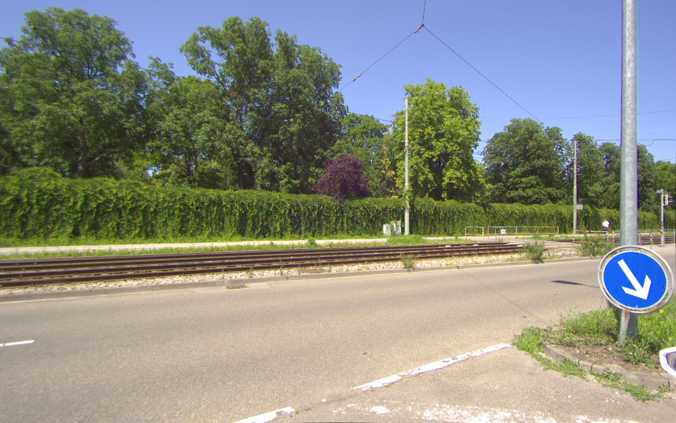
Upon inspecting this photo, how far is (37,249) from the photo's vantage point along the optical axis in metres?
13.5

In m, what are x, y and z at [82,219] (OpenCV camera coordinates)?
(-12.46, 0.26, 16.77)

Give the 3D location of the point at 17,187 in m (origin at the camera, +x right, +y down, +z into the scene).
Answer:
(-14.49, -1.17, 15.56)

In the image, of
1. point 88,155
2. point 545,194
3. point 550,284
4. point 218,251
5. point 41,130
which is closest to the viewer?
point 550,284

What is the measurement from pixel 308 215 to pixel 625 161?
61491mm

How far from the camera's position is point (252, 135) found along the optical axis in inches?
1160

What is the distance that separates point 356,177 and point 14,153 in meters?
36.7

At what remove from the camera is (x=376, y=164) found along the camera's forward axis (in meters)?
45.0

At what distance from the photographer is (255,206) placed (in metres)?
21.2

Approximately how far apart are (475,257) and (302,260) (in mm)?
6386

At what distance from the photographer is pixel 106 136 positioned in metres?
22.8

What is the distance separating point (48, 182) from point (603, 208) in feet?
186

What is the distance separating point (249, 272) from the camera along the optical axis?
337 inches

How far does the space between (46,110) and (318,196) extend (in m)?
15.4

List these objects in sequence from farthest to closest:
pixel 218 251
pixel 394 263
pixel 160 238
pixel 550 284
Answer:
1. pixel 160 238
2. pixel 218 251
3. pixel 394 263
4. pixel 550 284

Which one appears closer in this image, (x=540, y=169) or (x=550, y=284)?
(x=550, y=284)

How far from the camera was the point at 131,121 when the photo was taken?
2276cm

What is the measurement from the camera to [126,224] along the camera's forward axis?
17683mm

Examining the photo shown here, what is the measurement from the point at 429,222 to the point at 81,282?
81.7ft

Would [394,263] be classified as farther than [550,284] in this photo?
Yes

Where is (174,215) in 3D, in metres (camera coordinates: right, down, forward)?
(-8.98, 0.10, 18.75)

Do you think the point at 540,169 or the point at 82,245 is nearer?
the point at 82,245

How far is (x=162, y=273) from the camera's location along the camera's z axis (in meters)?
9.13
